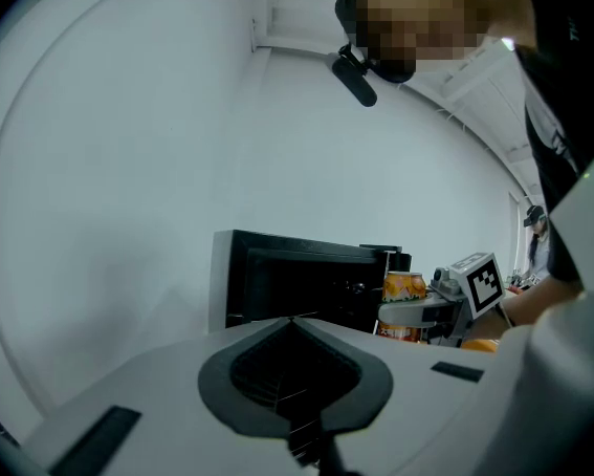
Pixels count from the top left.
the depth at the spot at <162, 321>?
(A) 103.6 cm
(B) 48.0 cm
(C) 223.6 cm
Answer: B
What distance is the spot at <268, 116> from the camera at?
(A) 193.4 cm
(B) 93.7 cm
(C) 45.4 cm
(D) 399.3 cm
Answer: B
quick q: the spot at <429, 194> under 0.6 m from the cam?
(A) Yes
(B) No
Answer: B
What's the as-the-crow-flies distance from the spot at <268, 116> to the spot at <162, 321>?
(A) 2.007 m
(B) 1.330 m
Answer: B
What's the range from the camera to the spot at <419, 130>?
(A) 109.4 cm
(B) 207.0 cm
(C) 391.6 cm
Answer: A
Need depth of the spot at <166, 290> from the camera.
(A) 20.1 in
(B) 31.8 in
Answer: A
